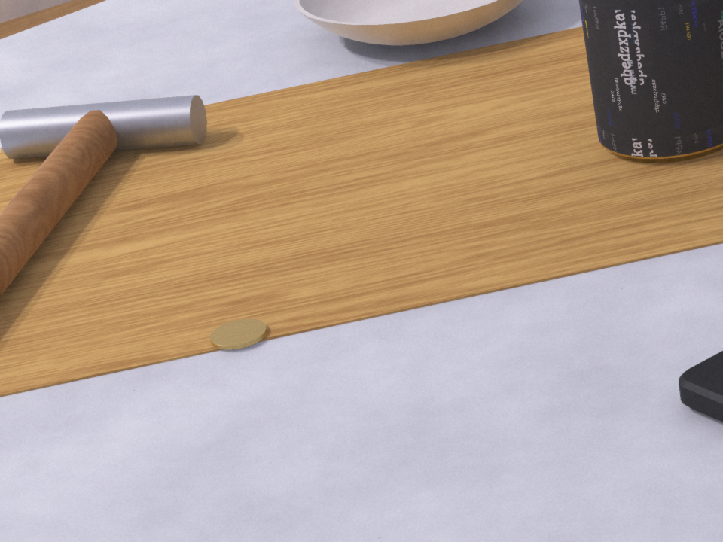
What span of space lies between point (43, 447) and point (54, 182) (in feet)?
0.784

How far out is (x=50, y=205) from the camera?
1.159 metres

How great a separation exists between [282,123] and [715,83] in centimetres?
26.1

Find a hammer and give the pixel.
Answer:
(79, 159)

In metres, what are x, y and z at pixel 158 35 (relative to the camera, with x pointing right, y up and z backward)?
(-0.125, 0.146, -1.436)

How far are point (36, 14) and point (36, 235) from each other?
2643 mm

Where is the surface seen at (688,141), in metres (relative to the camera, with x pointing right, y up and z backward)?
(0.156, 0.062, -1.108)

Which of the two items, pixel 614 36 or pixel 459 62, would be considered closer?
pixel 614 36

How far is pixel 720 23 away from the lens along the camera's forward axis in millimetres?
1094

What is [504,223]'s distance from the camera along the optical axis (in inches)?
42.82

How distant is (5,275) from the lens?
43.31 inches

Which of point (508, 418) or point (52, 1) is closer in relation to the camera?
point (508, 418)

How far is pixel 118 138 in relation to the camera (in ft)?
4.092

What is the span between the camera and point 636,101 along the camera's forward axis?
1.105 meters

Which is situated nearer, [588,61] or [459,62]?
[588,61]

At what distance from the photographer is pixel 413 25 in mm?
1288

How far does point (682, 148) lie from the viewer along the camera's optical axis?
3.641 feet

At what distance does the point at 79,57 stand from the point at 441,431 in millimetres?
577
